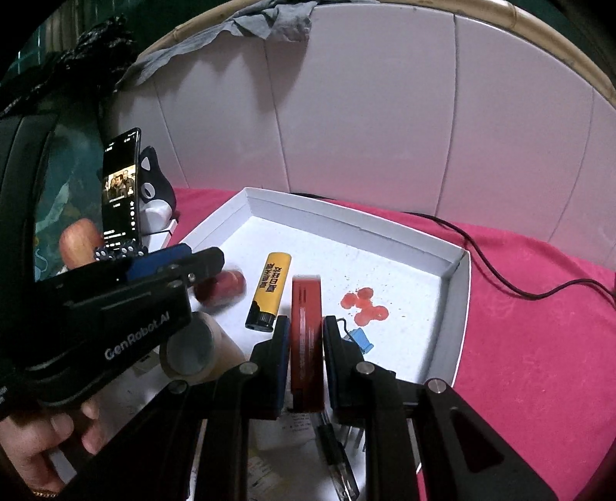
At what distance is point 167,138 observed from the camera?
298 millimetres

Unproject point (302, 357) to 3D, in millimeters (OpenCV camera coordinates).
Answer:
(-2, 47, 107)

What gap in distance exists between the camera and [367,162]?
9.71 inches

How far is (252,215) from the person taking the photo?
0.291m

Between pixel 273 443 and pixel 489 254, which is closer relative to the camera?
pixel 273 443

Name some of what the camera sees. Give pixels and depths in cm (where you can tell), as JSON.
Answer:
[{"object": "phone", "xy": [121, 192], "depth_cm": 22.0}, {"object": "yellow lighter", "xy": [269, 293], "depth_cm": 19.7}, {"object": "white tray", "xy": [460, 293], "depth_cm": 15.6}, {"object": "pink cloth", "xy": [539, 327]}, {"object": "flat red box", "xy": [306, 331], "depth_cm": 11.5}, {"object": "cat-shaped stand", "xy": [156, 185], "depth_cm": 25.7}]

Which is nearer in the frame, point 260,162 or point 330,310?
point 330,310

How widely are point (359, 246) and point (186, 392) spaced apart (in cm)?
20.3

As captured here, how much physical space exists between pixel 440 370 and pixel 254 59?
335 mm

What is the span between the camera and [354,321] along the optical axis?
18.5cm

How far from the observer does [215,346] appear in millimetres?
131

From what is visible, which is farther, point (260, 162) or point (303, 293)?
point (260, 162)

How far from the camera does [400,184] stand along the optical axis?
25.0cm

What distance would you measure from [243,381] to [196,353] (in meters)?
0.075

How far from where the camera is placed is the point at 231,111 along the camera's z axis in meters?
0.245

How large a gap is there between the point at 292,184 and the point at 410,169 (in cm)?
15.2

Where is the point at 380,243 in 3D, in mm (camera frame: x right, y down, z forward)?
(71, -16, 218)

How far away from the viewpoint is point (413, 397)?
2.60 inches
